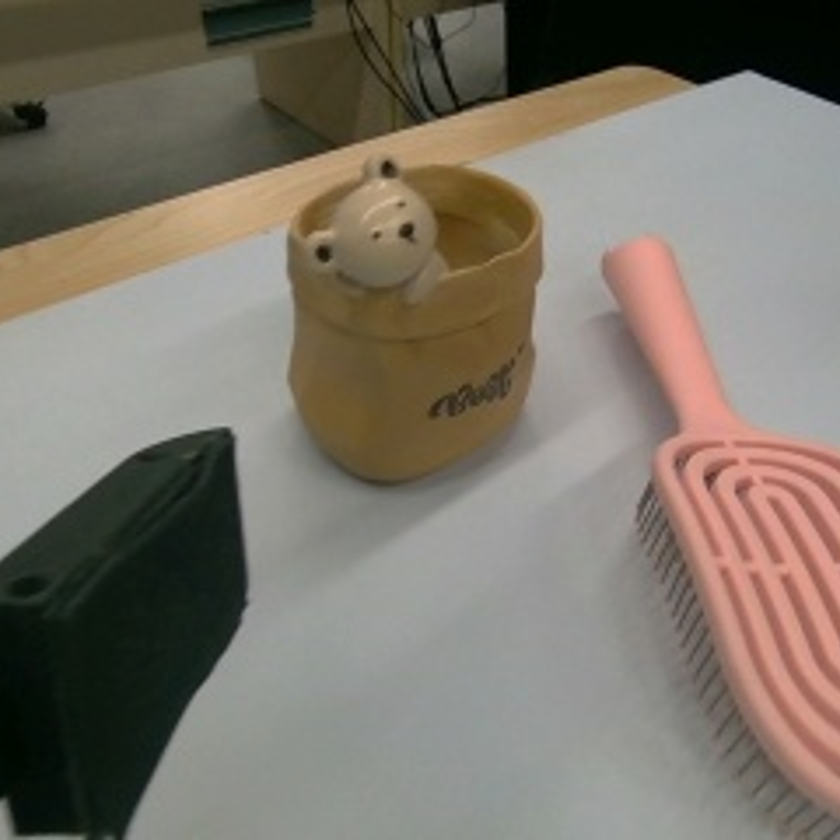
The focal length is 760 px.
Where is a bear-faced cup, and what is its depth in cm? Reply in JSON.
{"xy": [414, 320], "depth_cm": 21.1}
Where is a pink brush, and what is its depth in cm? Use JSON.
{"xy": [796, 596], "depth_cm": 19.2}
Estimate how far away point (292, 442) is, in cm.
26.7
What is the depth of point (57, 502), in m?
0.244
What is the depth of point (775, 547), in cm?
20.2
